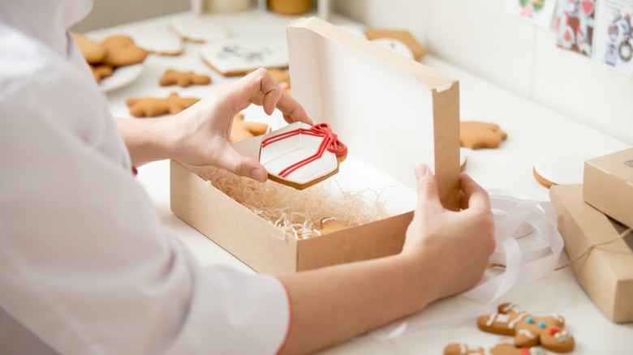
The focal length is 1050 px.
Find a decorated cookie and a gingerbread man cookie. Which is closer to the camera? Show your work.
Decorated cookie: pixel (528, 328), depth ~ 99.4 cm
Gingerbread man cookie: pixel (158, 105), depth ~ 144.6 cm
Depths: 99.4 < 144.6
Answer: decorated cookie
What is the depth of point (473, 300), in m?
1.05
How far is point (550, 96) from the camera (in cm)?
144.7
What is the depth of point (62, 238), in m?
0.86
